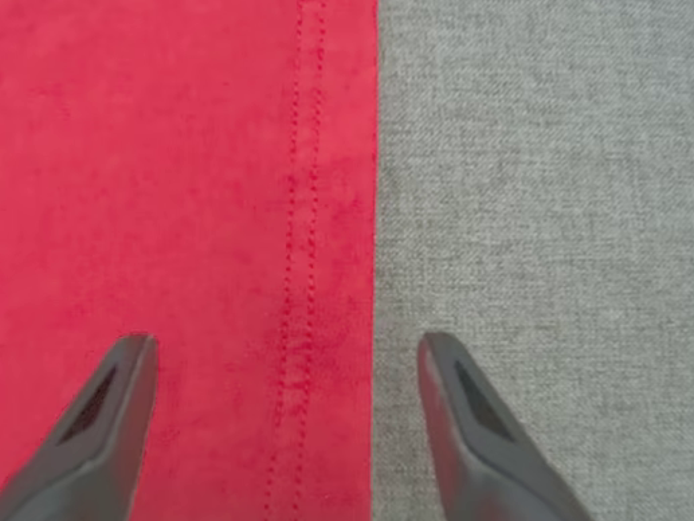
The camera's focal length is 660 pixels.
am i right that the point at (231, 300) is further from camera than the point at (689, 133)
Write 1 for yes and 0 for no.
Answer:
0
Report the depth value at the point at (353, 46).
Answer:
Its depth is about 14.3 cm.
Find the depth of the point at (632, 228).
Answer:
It's about 14.6 cm away.
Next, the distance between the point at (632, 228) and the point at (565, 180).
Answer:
Estimated: 1.8 cm.
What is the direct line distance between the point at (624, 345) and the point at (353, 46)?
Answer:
Close to 8.5 cm.
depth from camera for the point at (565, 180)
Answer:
14.6 cm.
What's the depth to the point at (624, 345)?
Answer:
Around 14.1 cm.
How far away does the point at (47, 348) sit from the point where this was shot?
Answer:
The depth is 12.6 cm.
